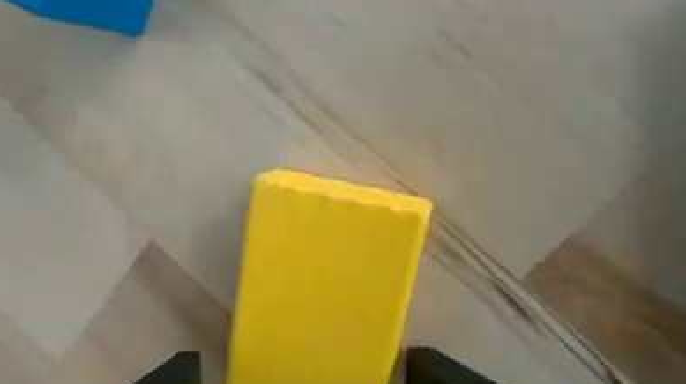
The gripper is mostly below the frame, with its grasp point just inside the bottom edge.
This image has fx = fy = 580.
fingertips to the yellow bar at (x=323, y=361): 0.0 centimeters right, 0.8 centimeters up, 1.0 centimeters back
